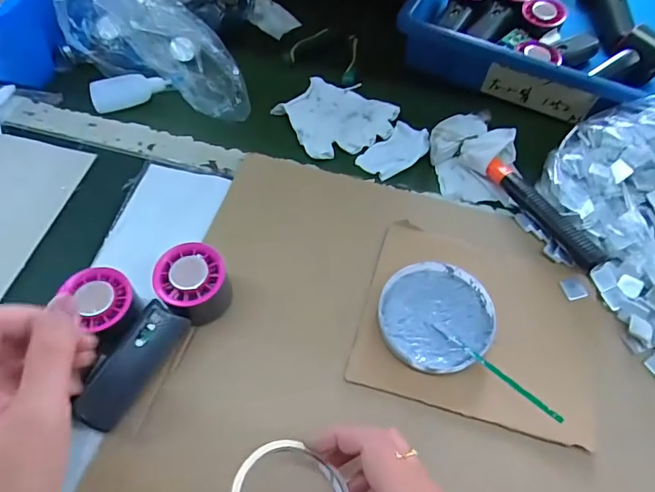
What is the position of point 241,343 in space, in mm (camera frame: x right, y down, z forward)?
(-75, 86, 423)

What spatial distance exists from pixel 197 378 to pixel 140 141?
11.23 inches

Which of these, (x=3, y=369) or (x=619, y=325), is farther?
(x=619, y=325)

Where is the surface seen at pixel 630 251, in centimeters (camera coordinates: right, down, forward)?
(29.3, 0.5, 45.1)

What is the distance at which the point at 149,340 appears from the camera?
1.264ft

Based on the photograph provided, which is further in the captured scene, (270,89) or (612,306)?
(270,89)

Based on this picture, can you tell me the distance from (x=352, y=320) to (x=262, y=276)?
0.10m

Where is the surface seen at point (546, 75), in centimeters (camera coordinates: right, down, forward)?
(25.8, -20.0, 55.5)

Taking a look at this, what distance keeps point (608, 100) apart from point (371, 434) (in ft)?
1.54

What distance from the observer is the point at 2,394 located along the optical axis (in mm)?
259

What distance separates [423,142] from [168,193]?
28.7cm

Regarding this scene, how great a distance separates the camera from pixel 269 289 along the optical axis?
1.470 feet

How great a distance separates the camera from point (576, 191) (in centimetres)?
48.2

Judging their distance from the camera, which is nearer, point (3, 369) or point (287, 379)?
point (3, 369)

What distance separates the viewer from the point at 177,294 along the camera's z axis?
1.288 feet

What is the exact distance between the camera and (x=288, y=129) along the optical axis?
56.5 centimetres

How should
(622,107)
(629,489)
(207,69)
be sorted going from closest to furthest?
1. (629,489)
2. (622,107)
3. (207,69)

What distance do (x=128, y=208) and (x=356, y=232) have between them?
0.769 ft

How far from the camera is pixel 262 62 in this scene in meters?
0.64

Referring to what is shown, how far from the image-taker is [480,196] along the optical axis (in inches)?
20.55

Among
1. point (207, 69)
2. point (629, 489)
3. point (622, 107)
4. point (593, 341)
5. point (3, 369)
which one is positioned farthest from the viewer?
point (207, 69)

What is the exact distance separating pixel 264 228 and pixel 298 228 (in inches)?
1.31

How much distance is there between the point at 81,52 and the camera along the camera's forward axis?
60.1 centimetres
